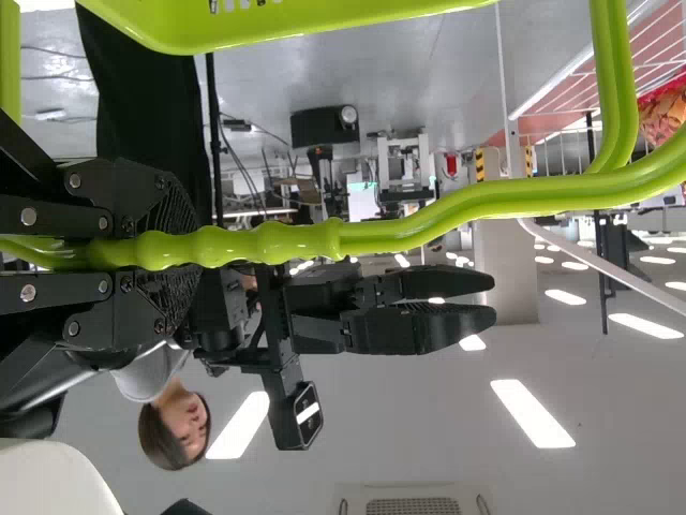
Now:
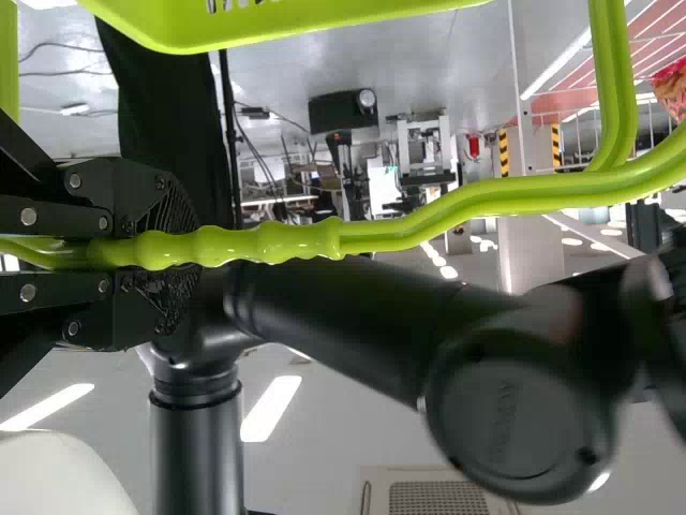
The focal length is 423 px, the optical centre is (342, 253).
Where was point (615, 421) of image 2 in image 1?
moved
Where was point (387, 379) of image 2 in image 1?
moved
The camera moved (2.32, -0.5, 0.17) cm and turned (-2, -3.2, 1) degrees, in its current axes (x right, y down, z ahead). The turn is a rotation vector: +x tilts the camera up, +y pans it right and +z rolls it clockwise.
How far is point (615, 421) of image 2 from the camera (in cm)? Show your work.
Same point in image 1: it moved, so can't triangulate
Depth by eye ~ 16.1 cm
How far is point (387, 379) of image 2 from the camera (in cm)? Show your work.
Same point in image 1: it moved, so can't triangulate
Depth by eye ~ 24.4 cm
